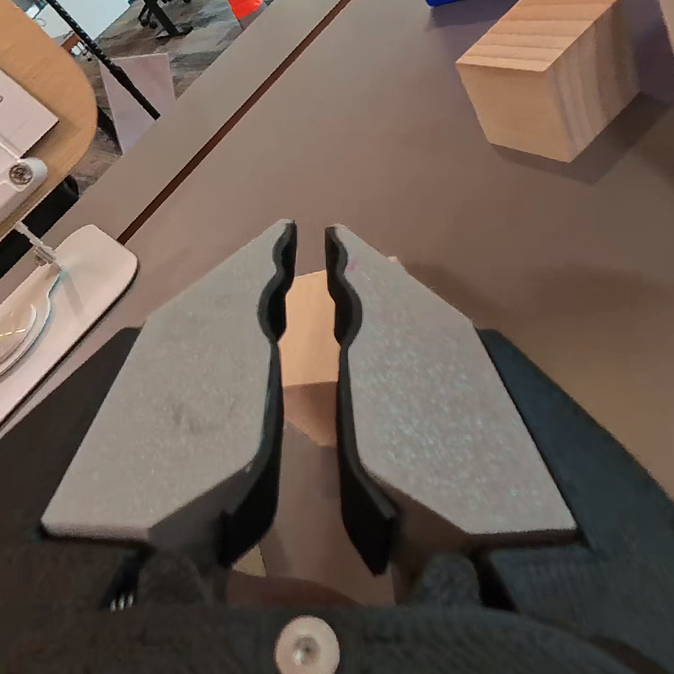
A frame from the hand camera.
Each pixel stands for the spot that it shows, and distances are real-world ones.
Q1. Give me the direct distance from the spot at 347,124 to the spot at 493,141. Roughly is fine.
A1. My estimate is 13 cm.

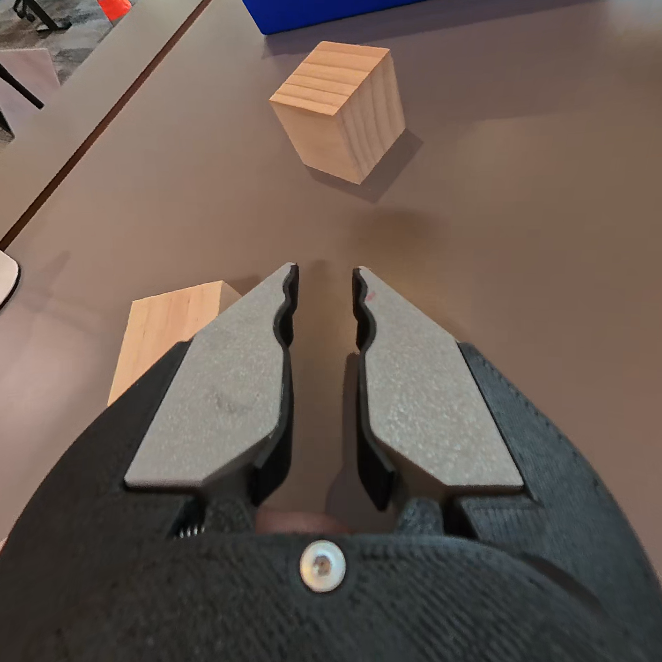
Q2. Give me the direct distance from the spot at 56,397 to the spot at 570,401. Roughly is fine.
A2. My estimate is 29 cm.

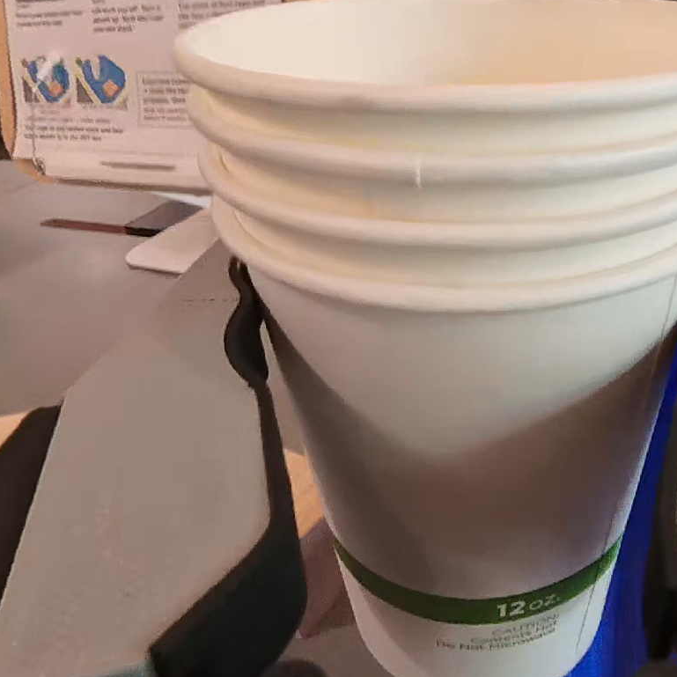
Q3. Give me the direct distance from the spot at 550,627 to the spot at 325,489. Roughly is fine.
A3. My estimate is 5 cm.

